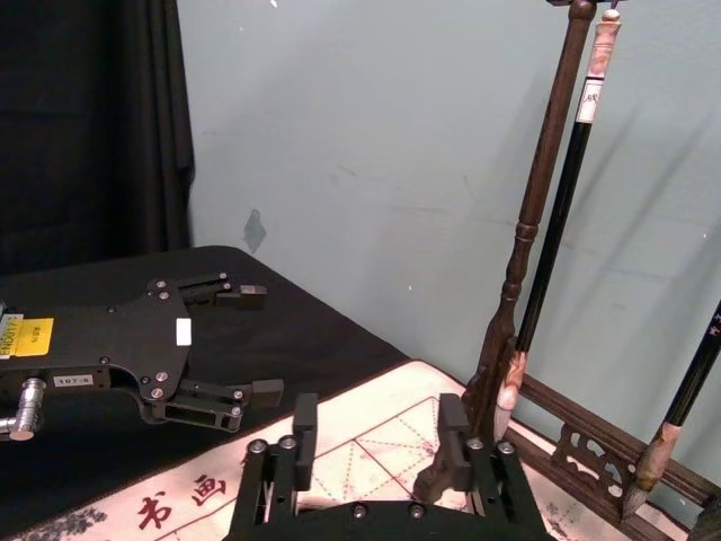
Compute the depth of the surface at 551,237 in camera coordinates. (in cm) About 24.6 centimeters
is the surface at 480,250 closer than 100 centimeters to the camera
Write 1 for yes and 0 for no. 1
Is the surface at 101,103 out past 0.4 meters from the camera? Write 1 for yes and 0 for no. 1
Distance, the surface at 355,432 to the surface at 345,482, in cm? About 5.6 centimeters
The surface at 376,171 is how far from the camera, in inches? About 19.9 inches
